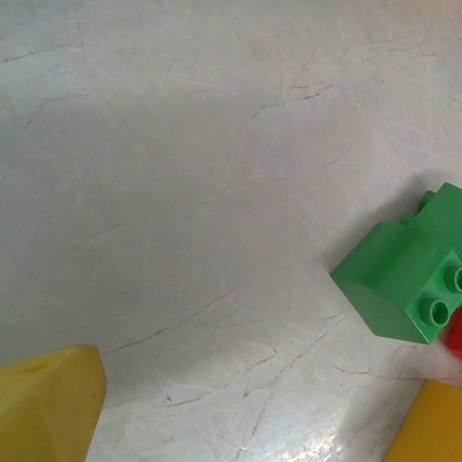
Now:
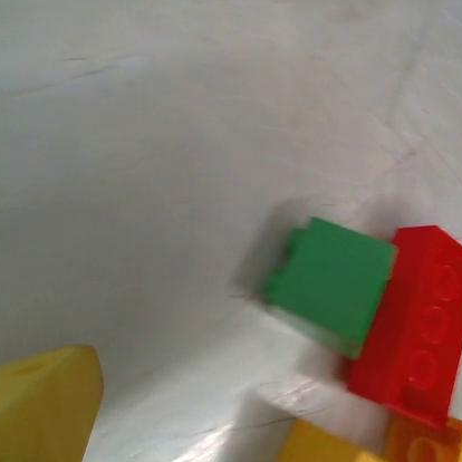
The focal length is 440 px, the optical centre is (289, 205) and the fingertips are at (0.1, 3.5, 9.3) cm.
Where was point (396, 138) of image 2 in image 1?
out of view
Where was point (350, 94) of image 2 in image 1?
out of view
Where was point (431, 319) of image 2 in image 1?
out of view
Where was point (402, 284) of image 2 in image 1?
out of view
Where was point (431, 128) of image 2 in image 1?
out of view
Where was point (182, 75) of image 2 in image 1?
[362, 104]
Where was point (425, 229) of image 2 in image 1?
out of view
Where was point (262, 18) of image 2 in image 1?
[416, 67]
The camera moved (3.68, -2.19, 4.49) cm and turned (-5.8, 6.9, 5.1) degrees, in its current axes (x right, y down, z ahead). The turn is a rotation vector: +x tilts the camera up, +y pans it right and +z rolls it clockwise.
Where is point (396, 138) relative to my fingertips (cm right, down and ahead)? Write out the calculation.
Match in image 1: out of view, so can't triangulate
Depth by eye ~ 18.4 cm
Right of the camera = (x - centre x) * depth / focal length = (396 - 289) * 18.4 / 440 = 4.5 cm
Down from the camera = (y - centre y) * depth / focal length = (138 - 205) * 18.4 / 440 = -2.8 cm
Offset = (right, down, depth) - fingertips = (4.5, -2.8, 18.4) - (0.1, 3.5, 9.3) = (4.4, -6.3, 9.1) cm
Between the fingers? no
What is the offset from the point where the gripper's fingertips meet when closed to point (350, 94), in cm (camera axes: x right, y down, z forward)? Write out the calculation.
Match in image 1: out of view, so can't triangulate
Depth by eye ~ 17.3 cm
Right of the camera = (x - centre x) * depth / focal length = (350 - 289) * 17.3 / 440 = 2.4 cm
Down from the camera = (y - centre y) * depth / focal length = (94 - 205) * 17.3 / 440 = -4.4 cm
Offset = (right, down, depth) - fingertips = (2.4, -4.4, 17.3) - (0.1, 3.5, 9.3) = (2.3, -7.9, 8.0) cm
Between the fingers? no
